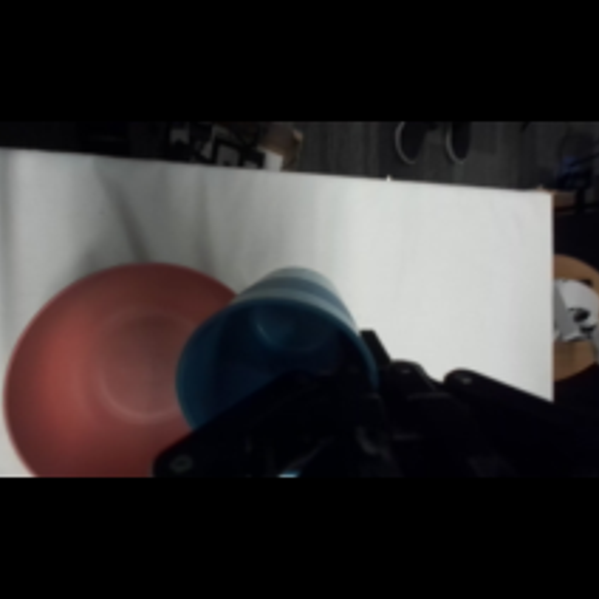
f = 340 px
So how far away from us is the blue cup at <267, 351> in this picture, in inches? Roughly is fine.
8 in
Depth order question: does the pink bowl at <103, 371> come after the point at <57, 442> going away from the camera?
Yes
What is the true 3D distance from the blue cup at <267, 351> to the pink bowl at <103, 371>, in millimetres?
162 mm
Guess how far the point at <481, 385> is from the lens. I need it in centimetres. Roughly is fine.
11 cm
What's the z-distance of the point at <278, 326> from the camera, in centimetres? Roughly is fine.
20 cm
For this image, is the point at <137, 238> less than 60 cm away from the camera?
Yes
